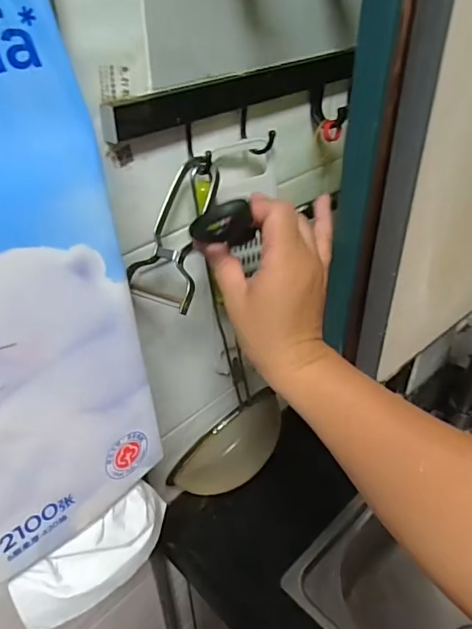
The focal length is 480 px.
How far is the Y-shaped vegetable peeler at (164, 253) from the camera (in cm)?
39.5
